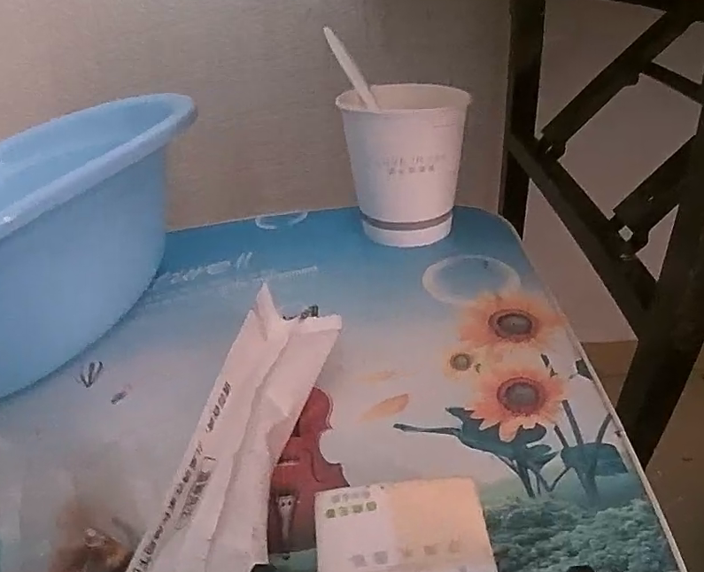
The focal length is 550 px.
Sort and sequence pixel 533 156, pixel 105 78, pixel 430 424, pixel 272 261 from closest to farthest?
pixel 430 424 → pixel 272 261 → pixel 533 156 → pixel 105 78

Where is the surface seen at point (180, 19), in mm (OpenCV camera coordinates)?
(-222, -352, 615)

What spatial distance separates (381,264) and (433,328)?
0.207 feet

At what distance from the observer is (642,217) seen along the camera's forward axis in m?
0.342

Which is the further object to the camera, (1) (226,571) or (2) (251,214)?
(2) (251,214)

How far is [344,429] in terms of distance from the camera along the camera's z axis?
19.1cm

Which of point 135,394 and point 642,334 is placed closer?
point 135,394

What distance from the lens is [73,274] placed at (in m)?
0.219

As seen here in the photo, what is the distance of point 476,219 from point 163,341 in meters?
0.197

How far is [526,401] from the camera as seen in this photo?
195 millimetres

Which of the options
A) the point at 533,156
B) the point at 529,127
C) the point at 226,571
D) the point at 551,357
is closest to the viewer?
the point at 226,571

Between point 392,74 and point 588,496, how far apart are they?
616 millimetres

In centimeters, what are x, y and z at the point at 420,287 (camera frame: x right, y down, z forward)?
(3.3, 0.0, 26.8)

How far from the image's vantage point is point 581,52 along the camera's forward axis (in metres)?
0.616

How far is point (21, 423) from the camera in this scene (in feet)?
0.705

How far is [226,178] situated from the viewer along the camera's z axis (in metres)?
0.739

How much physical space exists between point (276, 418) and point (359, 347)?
0.066 m

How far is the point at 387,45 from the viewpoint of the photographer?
0.644 metres

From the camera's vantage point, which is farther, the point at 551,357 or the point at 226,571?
the point at 551,357

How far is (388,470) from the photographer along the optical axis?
0.173m

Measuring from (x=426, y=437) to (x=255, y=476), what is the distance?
64 mm

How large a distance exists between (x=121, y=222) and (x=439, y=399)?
0.537 ft

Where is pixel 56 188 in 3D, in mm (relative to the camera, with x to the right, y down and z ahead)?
(-109, -43, 180)
